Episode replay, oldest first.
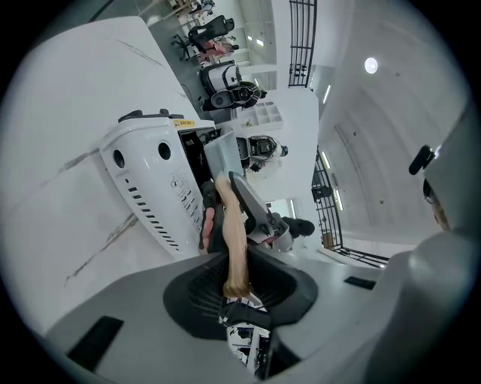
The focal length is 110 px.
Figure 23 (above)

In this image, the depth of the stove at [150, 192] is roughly 115 millimeters.
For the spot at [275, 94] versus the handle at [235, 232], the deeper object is the spot at [275, 94].
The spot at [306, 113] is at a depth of 2669 millimeters.
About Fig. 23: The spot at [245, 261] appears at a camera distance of 92 millimeters.
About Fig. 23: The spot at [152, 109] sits 176 millimeters from the camera.
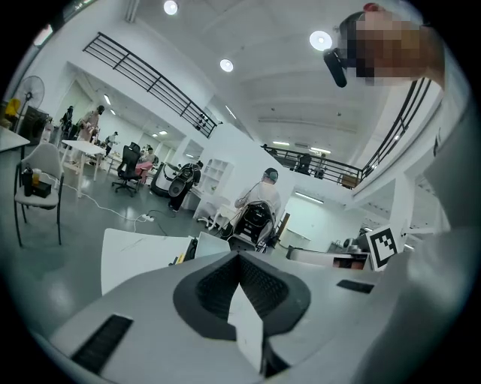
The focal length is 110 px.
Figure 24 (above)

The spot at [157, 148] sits 4124 millimeters from the camera.
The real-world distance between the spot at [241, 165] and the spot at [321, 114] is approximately 4043 millimeters.
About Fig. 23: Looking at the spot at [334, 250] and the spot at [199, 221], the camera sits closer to the spot at [199, 221].
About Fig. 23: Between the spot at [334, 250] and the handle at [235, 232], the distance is 4723 millimeters.
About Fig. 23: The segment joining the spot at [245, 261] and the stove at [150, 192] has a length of 131 millimeters.
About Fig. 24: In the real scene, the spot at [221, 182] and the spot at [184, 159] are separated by 2289 millimeters, point to point.
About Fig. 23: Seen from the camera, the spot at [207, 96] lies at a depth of 2541 millimeters.
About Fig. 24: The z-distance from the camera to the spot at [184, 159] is 4295 millimeters.
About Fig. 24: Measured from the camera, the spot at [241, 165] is 3213 millimeters away.
